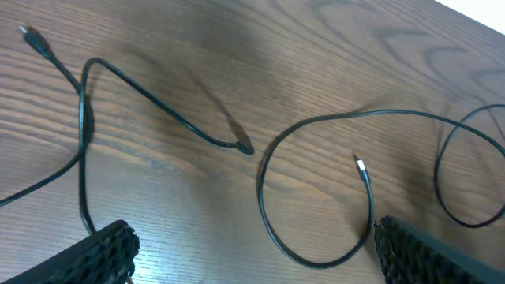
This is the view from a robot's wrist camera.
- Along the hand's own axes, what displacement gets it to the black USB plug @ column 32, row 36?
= Left 8.1in, up 2.2in, forward 7.2in
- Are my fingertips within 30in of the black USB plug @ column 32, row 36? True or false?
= True
